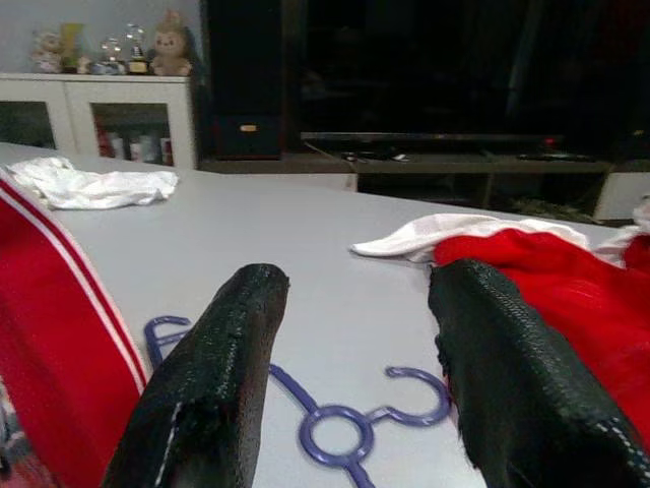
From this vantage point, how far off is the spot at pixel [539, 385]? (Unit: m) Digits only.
0.059
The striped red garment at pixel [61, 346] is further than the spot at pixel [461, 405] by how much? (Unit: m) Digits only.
0.094
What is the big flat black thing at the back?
A television
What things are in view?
Red and white clothes, a purple hanger, a table, a TV, a white cabinet, plush toys, trophies, black gripper fingers
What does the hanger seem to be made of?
The hanger seems to be made of plastic.
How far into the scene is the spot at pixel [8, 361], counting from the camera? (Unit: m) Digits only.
0.180
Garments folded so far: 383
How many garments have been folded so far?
So far, 383 garments have been folded.
